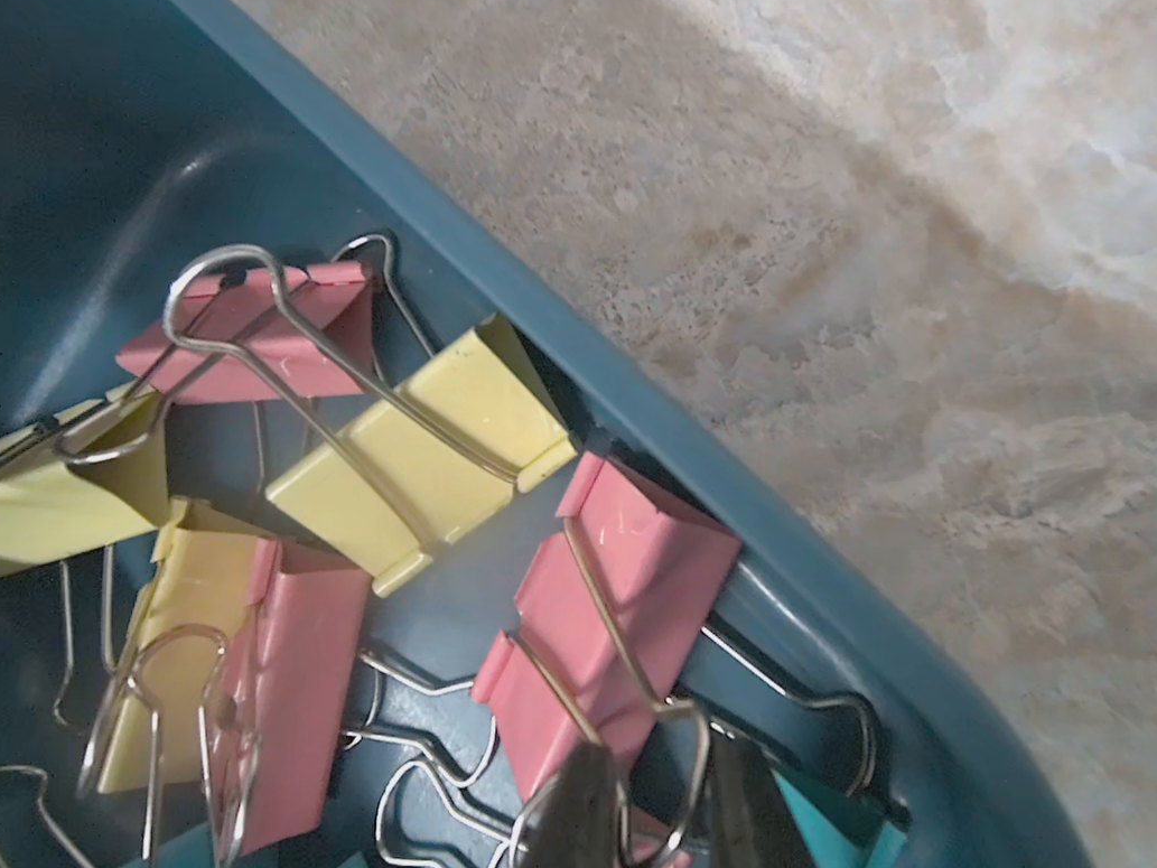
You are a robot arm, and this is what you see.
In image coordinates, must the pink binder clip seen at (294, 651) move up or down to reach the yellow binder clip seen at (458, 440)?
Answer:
Up.
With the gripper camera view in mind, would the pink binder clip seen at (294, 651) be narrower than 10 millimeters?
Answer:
No.
